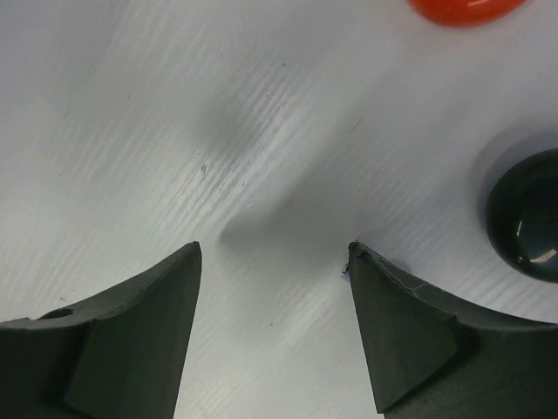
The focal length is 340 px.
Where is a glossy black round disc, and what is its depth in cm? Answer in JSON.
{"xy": [521, 205], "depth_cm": 11.6}
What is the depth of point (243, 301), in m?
0.170
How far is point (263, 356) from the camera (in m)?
0.175
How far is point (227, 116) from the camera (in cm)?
14.9
